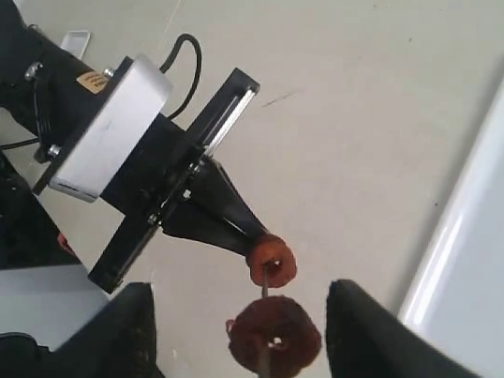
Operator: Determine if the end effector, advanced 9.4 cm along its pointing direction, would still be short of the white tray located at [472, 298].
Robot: yes
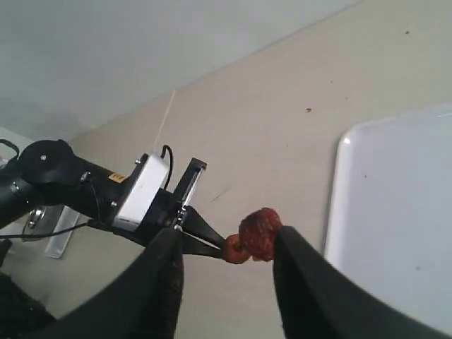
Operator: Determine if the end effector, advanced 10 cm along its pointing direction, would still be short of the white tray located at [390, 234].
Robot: yes
